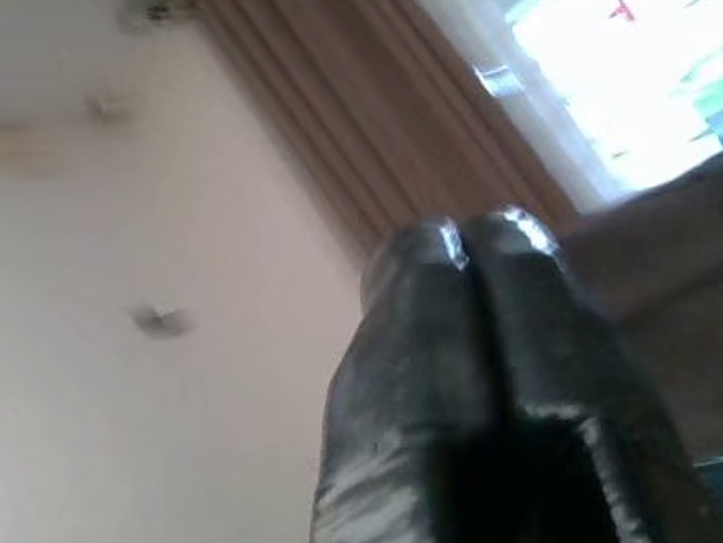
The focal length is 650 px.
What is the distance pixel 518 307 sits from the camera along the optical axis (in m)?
0.069

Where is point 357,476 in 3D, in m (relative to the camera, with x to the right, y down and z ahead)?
(0.000, 0.024, 0.077)

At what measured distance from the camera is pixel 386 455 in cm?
7.6

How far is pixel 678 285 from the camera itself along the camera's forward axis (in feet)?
2.630

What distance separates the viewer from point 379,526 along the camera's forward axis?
7.2 centimetres

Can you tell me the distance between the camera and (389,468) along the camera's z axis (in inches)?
2.94

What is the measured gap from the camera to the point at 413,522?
7.0 centimetres

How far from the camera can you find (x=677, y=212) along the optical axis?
2.650 feet

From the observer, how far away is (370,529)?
7.3 centimetres

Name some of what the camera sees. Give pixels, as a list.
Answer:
- curtained window [665, 16]
